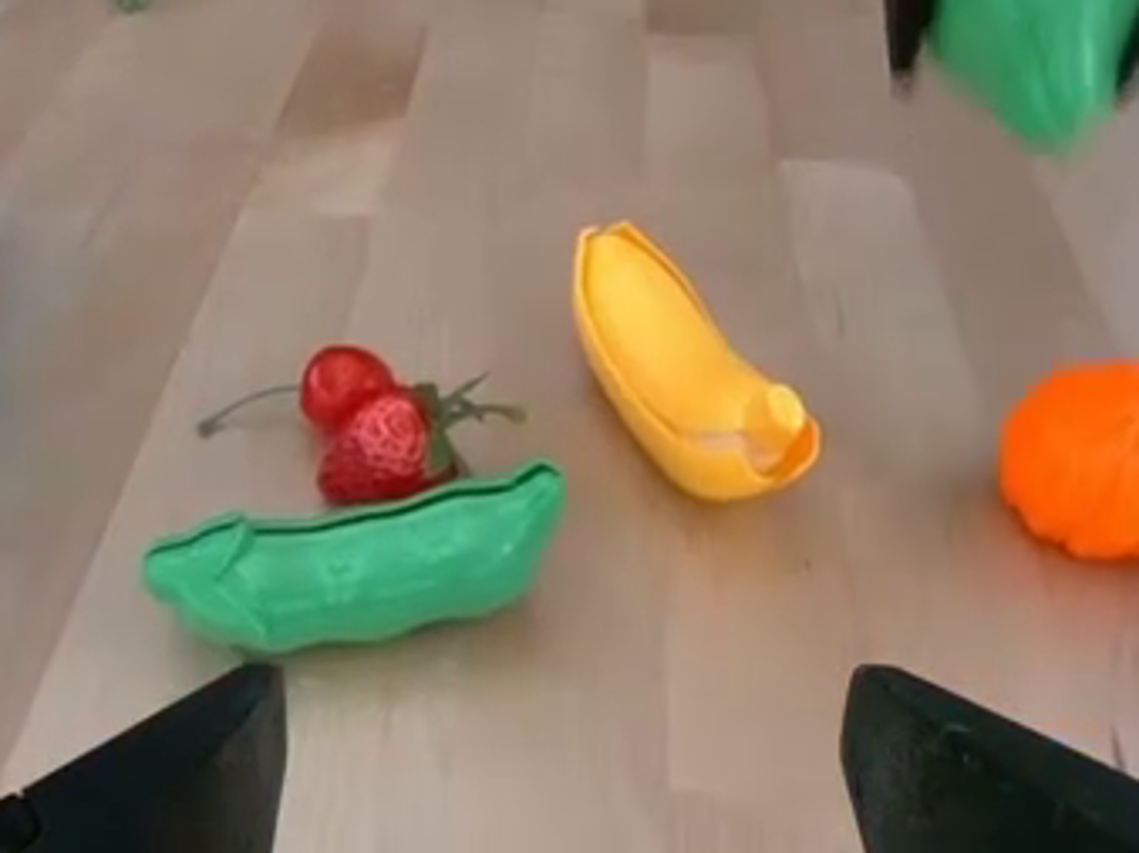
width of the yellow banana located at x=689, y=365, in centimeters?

3.3

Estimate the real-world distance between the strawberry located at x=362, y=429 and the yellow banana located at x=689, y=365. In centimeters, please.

8.1

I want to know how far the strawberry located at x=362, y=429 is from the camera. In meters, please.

0.261

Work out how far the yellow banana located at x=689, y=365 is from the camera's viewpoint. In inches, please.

10.5

